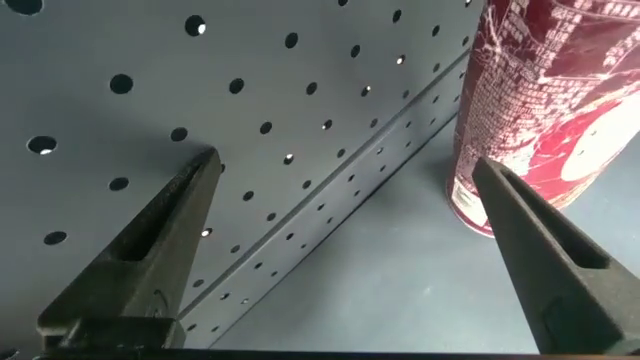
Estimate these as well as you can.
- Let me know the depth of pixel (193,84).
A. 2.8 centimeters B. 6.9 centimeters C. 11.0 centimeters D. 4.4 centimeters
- C.
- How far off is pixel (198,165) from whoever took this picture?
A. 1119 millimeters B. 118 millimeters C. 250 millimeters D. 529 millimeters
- B.
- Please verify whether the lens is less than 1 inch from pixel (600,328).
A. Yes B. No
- B.
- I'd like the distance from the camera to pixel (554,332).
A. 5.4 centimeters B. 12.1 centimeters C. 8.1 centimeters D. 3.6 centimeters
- C.
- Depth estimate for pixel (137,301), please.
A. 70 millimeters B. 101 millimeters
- A.
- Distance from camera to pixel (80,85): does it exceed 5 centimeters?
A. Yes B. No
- A.
